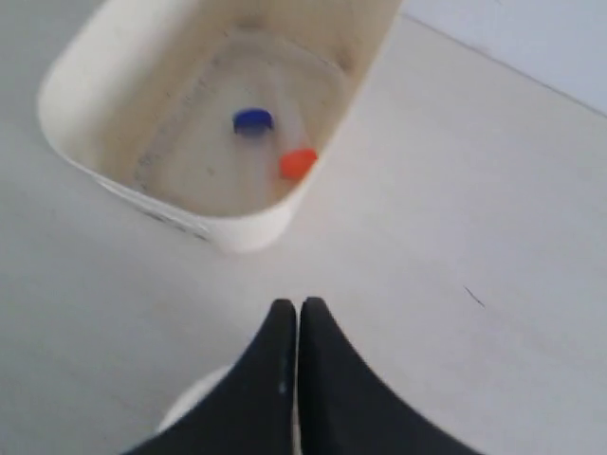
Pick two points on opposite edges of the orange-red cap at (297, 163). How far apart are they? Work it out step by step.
Real size ≈ 3.6 cm
Edge pixels: (281, 172), (316, 155)
Size in the image = √((316 - 281)² + (172 - 155)²) = 39 px
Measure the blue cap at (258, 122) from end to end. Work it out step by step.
Real size ≈ 3.8 cm
Edge pixels: (232, 122), (273, 122)
Size in the image = 273 - 232 = 41 px
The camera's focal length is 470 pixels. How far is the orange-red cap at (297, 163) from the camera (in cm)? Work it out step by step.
Depth = focal length × real size / size in the image = 470 × 3.6 / 39 = 43.4 cm
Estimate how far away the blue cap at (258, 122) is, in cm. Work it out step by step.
Depth = focal length × real size / size in the image = 470 × 3.8 / 41 = 43.6 cm
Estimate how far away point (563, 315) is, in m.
0.401
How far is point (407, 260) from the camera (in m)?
0.408
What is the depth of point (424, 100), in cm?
46.6
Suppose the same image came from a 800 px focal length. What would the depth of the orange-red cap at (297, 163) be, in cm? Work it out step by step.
Depth = focal length × real size / size in the image = 800 × 3.6 / 39 = 73.8 cm
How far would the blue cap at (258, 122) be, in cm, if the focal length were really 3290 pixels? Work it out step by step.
Depth = focal length × real size / size in the image = 3290 × 3.8 / 41 = 304.9 cm
